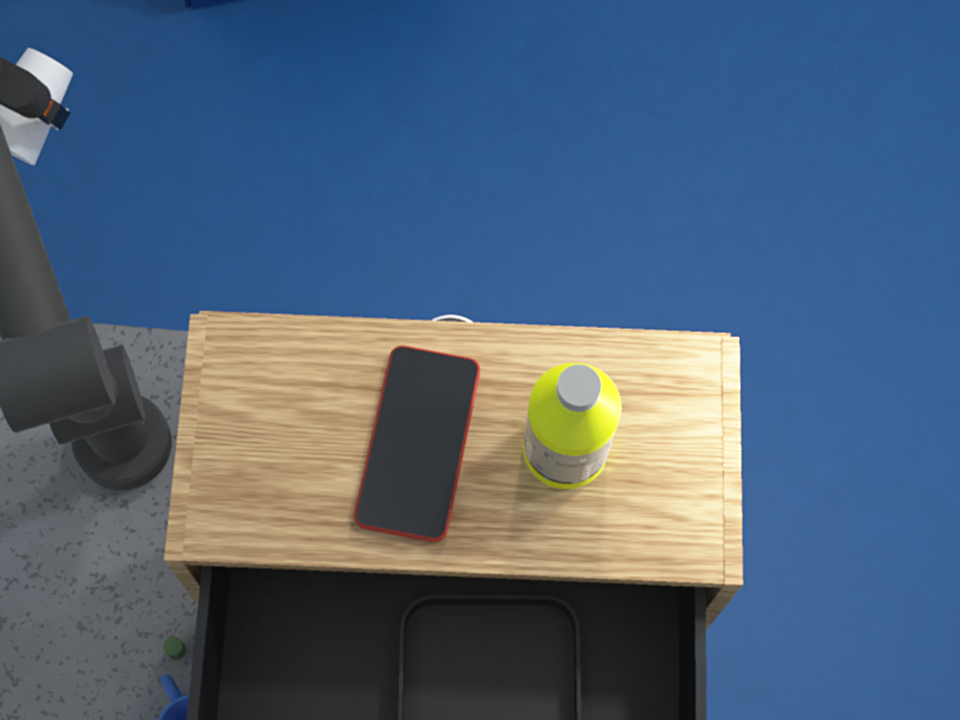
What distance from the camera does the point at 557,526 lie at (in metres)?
1.23

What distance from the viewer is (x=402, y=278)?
289.3 centimetres

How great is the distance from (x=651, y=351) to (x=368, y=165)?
1.76 metres

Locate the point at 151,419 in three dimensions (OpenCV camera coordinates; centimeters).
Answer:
(-36.6, 6.6, 181.5)

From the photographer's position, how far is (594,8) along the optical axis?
308.6 cm

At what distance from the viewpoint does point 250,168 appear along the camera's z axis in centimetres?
296.2

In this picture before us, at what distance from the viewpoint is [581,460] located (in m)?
1.17

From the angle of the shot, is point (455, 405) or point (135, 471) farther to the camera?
point (135, 471)

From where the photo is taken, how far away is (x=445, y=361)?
1264 millimetres

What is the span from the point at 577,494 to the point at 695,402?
119mm

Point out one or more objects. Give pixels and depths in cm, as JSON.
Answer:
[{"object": "bottle", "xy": [570, 425], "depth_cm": 112.9}]

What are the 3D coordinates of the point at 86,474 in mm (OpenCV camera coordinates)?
(-438, 127, 1813)

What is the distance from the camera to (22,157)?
73.95 inches

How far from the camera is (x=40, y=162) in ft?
9.71

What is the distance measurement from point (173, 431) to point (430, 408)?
673 millimetres

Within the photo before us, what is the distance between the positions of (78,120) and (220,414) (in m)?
1.88

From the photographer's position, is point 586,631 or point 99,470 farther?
point 99,470

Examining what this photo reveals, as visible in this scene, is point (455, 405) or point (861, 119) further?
point (861, 119)
